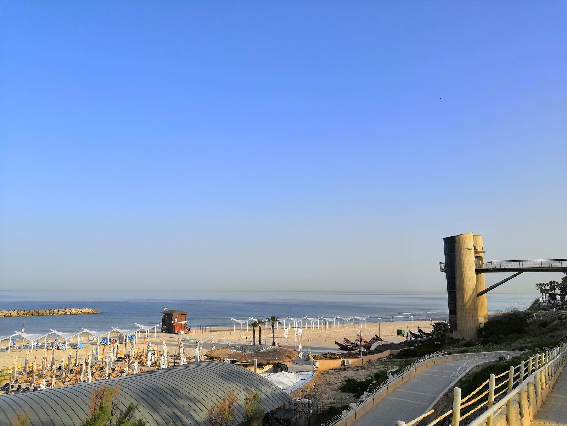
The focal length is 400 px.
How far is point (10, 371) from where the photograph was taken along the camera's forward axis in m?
30.8

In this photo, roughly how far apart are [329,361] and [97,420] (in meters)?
25.9

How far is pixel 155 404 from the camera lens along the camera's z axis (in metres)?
14.4

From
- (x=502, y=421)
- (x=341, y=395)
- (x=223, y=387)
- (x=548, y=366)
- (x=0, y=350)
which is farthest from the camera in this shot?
(x=0, y=350)

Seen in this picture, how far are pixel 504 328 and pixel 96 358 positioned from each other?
36916mm

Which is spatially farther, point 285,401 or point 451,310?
point 451,310

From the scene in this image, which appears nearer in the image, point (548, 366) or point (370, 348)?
point (548, 366)

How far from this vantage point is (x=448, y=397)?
1686 centimetres

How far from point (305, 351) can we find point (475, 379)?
29513 mm

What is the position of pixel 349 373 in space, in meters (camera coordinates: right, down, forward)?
(5.07, 12.27, 30.44)

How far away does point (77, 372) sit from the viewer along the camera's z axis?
1234 inches

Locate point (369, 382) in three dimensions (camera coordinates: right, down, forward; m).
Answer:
(5.44, 10.69, 25.02)

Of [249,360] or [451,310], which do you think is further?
[451,310]

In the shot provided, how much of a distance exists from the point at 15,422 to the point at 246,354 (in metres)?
21.1

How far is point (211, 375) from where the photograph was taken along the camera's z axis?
1831cm

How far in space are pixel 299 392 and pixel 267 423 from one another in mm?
5599

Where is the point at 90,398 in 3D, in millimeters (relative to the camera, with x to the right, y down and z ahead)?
(-6623, 6344, 13602)

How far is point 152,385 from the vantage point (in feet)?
51.5

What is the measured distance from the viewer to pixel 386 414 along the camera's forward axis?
1556 centimetres

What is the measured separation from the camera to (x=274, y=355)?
3053cm

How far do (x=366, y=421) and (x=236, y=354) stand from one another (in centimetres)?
1805

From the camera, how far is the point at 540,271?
36.0 meters

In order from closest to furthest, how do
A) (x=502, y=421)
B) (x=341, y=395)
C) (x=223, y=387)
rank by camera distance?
(x=502, y=421) → (x=223, y=387) → (x=341, y=395)
